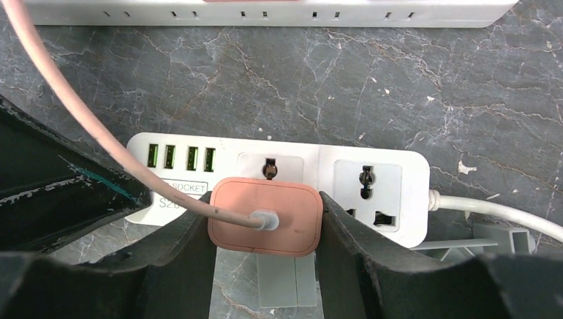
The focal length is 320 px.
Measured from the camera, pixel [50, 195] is 0.12 m away.
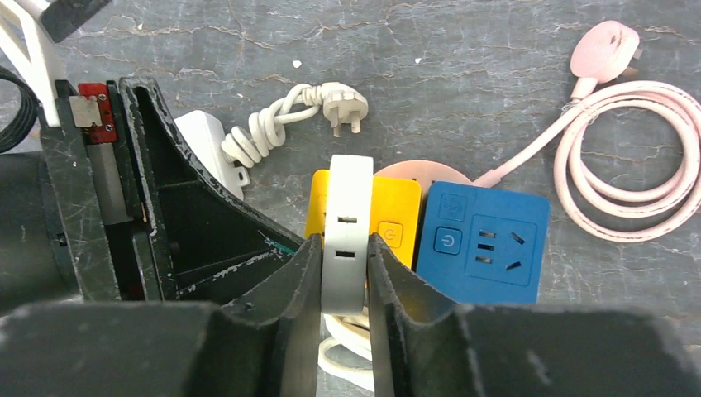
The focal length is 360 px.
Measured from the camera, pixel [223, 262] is 0.15 m away.
